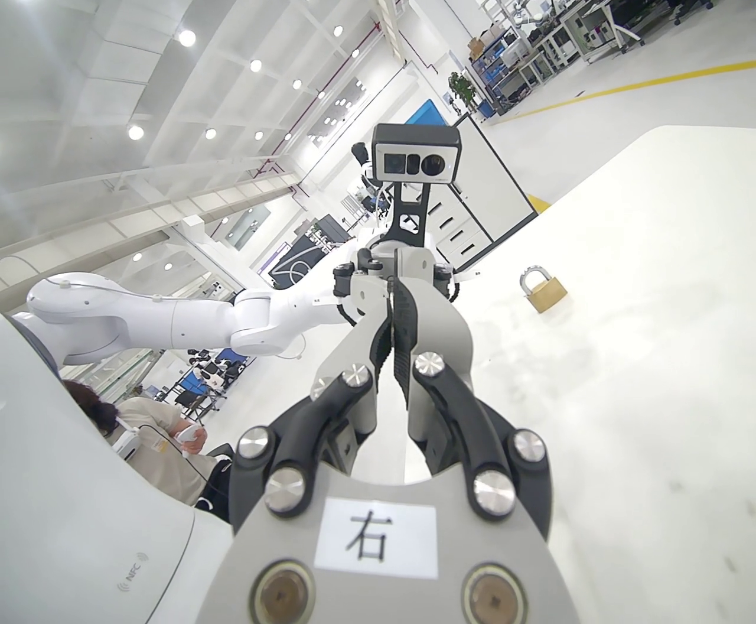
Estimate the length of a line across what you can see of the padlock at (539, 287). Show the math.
True size ~ 4.1 cm
Edge pixels: (527, 297), (553, 277)
Size in the image = sqrt((553 - 527)**2 + (297 - 277)**2) = 33 px
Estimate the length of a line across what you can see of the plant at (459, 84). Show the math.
True size ~ 63.9 cm
Edge pixels: (450, 75), (473, 98)
Size in the image = sqrt((473 - 450)**2 + (98 - 75)**2) = 33 px
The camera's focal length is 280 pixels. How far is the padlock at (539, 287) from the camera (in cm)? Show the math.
Depth = focal length * true size / size in the image = 280 * 4.1 / 33 = 34.8 cm
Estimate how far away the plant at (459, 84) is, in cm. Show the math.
Depth = focal length * true size / size in the image = 280 * 63.9 / 33 = 542.2 cm
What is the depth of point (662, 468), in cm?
18.2
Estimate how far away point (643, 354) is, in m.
0.246
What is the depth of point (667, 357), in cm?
22.8
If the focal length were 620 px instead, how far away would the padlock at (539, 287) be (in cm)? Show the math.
Depth = focal length * true size / size in the image = 620 * 4.1 / 33 = 77.0 cm
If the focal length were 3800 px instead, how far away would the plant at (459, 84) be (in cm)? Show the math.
Depth = focal length * true size / size in the image = 3800 * 63.9 / 33 = 7358.2 cm
